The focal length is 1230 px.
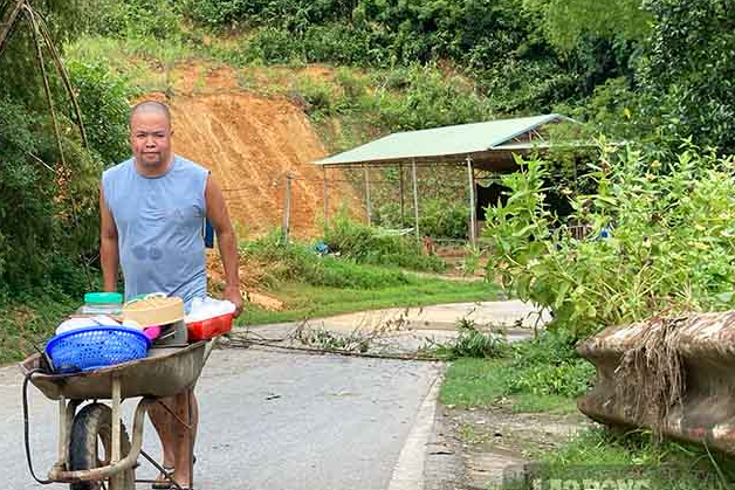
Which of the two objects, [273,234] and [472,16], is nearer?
[273,234]

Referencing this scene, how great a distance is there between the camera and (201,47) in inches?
2159

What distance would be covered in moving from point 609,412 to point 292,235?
3582 centimetres

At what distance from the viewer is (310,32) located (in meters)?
56.8

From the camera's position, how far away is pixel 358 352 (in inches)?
680

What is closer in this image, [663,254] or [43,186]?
[663,254]

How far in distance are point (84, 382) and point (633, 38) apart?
20.7 meters

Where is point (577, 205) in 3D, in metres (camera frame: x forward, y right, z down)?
(8.91, 1.51, -0.29)

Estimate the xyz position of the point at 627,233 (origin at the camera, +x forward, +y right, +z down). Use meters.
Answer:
(8.26, 1.74, -0.08)

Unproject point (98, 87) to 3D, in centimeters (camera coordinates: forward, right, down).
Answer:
(2218, -487, -286)

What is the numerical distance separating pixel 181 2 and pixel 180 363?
50.4m

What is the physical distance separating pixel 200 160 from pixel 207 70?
6959mm

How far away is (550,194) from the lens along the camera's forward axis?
37933 millimetres

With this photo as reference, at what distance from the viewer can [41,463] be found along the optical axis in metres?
7.94

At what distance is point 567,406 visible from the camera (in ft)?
35.6

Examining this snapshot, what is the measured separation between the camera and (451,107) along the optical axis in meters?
53.2

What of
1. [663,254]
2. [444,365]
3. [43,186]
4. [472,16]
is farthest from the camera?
[472,16]

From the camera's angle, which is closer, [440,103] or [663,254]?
[663,254]

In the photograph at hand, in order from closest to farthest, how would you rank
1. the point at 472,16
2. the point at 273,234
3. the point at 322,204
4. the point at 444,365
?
the point at 444,365
the point at 273,234
the point at 322,204
the point at 472,16

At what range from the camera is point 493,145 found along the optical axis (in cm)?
3526

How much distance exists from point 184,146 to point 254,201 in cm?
351

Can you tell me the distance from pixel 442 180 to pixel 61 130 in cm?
3008

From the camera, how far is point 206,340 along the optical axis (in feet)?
20.4
